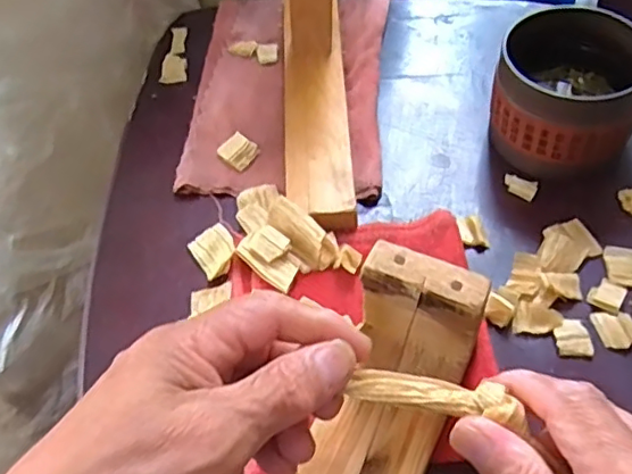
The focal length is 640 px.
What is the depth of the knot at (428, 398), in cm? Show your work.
Edges: (353, 375), (526, 415)
Real size ≈ 7.1 cm
Size in the image = √((526 − 353)² + (415 − 375)²) = 178 px
Distance = focal length × real size ÷ size in the image = 640 × 7.1 ÷ 178 = 25.5 cm
